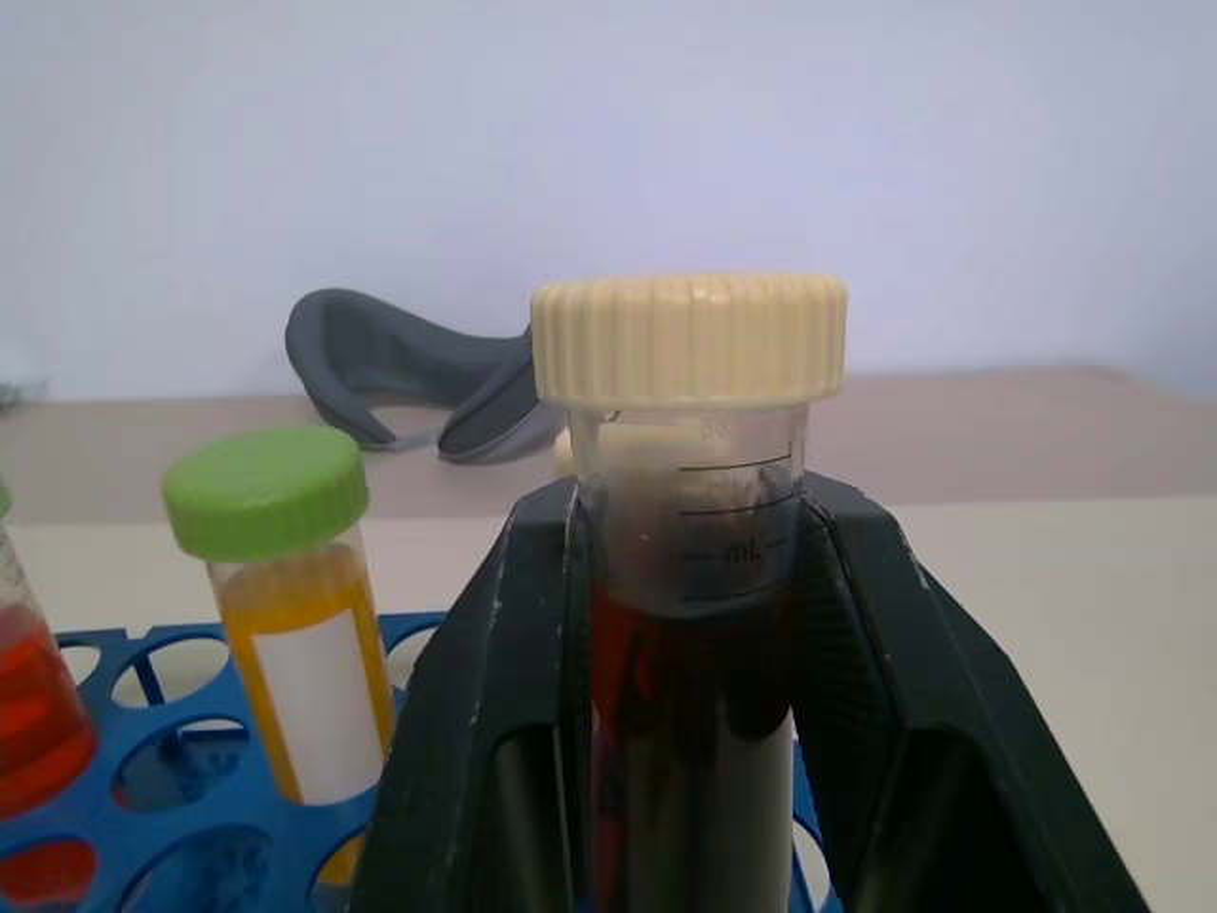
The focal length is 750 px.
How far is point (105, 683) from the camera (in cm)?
17.6
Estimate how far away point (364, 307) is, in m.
0.491
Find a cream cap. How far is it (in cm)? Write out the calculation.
Position in the image: (666, 341)
Opposite edges: (533, 341), (843, 341)
Apparent span = 843 - 533 = 310 px
Actual span ≈ 3.1 cm
Distance = focal length × actual span / apparent span = 750 × 3.1 / 310 = 7.5 cm
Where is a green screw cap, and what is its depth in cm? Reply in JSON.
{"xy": [259, 495], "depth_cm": 12.8}
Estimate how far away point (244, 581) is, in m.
0.130
